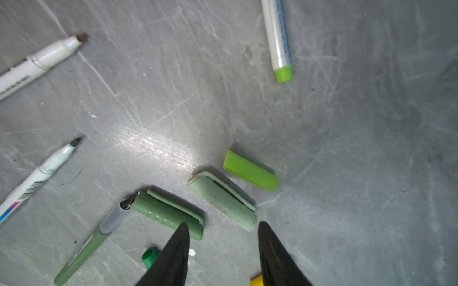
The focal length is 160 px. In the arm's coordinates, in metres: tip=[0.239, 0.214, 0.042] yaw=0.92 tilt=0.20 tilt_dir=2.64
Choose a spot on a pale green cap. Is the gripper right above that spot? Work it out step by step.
Pale green cap: pixel (223, 200)
Going straight down, the gripper lands at: (225, 204)
Gap right in the image ≈ -0.003 m
Gap up in the image ≈ 0.002 m
Image right, in the arm's axes = (cos(yaw), sin(yaw)) = (cos(0.92), sin(0.92)) = (0.606, 0.796)
Image up, in the arm's axes = (-sin(yaw), cos(yaw)) = (-0.796, 0.606)
Move = gap right · image right + gap up · image up = -0.003 · (0.606, 0.796) + 0.002 · (-0.796, 0.606) = (-0.003, -0.001) m
Goal = tip + move = (0.239, 0.214) + (-0.003, -0.001) = (0.236, 0.213) m
Distance to move = √((-0.003)² + (-0.001)²) = 0.003 m
Lined up (within 0.02 m)? 0.003 < 0.02, so yes
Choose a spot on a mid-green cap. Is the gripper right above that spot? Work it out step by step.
Mid-green cap: pixel (168, 212)
Going straight down, the gripper lands at: (225, 204)
Gap right in the image ≈ -0.044 m
Gap up in the image ≈ -0.008 m
Image right, in the arm's axes = (cos(yaw), sin(yaw)) = (cos(0.92), sin(0.92)) = (0.606, 0.796)
Image up, in the arm's axes = (-sin(yaw), cos(yaw)) = (-0.796, 0.606)
Move = gap right · image right + gap up · image up = -0.044 · (0.606, 0.796) + (-0.008) · (-0.796, 0.606) = (-0.020, -0.040) m
Goal = tip + move = (0.239, 0.214) + (-0.020, -0.040) = (0.219, 0.174) m
Distance to move = √((-0.020)² + (-0.040)²) = 0.045 m
Lined up (within 0.02 m)? 0.045 ≥ 0.02, so no
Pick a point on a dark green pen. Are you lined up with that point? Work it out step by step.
Dark green pen: pixel (81, 252)
Going straight down, the gripper lands at: (225, 204)
Gap right in the image ≈ -0.120 m
Gap up in the image ≈ -0.046 m
Image right, in the arm's axes = (cos(yaw), sin(yaw)) = (cos(0.92), sin(0.92)) = (0.606, 0.796)
Image up, in the arm's axes = (-sin(yaw), cos(yaw)) = (-0.796, 0.606)
Move = gap right · image right + gap up · image up = -0.120 · (0.606, 0.796) + (-0.046) · (-0.796, 0.606) = (-0.036, -0.123) m
Goal = tip + move = (0.239, 0.214) + (-0.036, -0.123) = (0.203, 0.091) m
Distance to move = √((-0.036)² + (-0.123)²) = 0.128 m
Lined up (within 0.02 m)? 0.128 ≥ 0.02, so no
